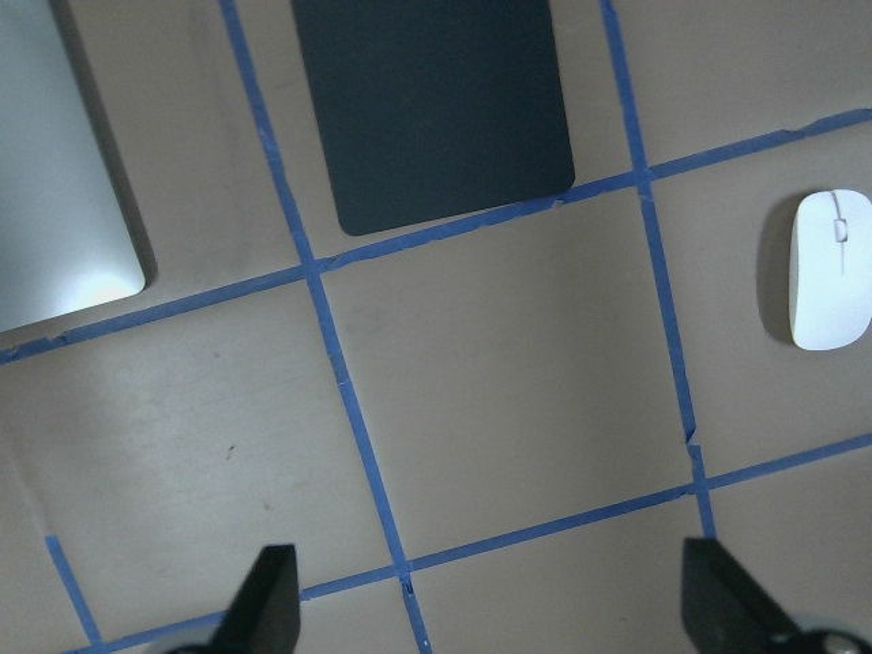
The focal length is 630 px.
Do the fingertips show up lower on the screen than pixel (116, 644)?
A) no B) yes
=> A
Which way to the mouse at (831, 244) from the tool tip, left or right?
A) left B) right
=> B
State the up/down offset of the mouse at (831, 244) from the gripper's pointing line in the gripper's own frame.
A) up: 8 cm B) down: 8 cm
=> A
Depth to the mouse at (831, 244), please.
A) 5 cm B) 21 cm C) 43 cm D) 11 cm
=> C
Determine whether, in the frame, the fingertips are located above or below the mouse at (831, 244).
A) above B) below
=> B
